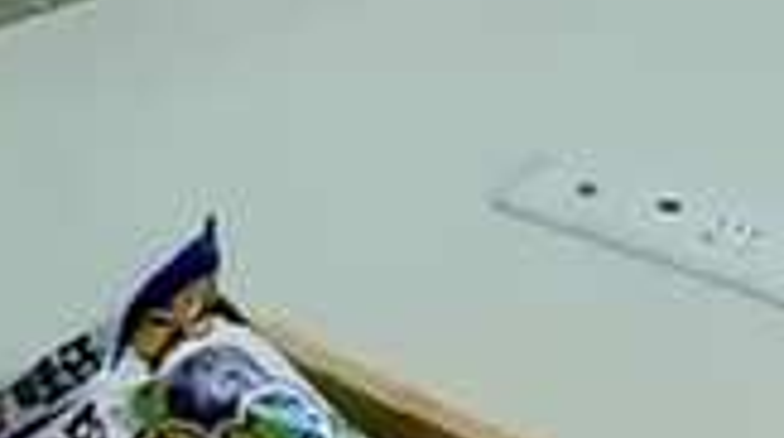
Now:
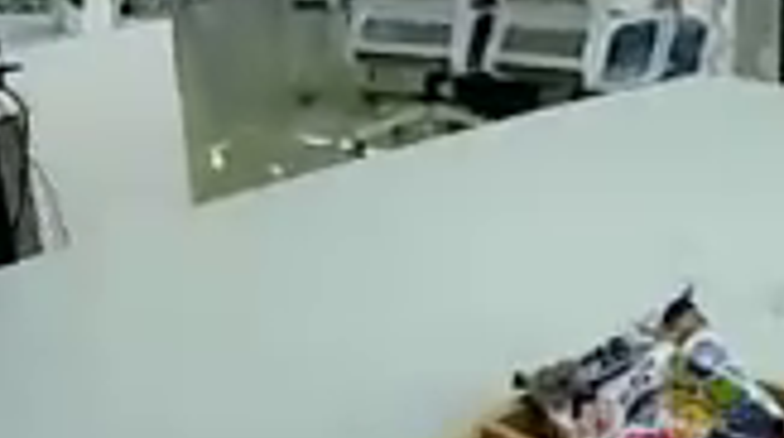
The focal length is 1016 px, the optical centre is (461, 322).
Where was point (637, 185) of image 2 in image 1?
[355, 28]
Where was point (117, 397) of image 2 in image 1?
out of view
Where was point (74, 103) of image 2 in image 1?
out of view
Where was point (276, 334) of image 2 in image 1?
out of view
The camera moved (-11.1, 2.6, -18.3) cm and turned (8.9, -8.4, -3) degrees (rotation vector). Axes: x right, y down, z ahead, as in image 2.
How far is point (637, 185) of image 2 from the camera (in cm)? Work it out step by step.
Same point in image 1: (355, 28)
Lens distortion: too large to triangulate
Estimated depth ≈ 81.3 cm
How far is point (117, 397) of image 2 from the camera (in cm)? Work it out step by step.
Same point in image 1: out of view, so can't triangulate
Estimated depth ≈ 50.5 cm
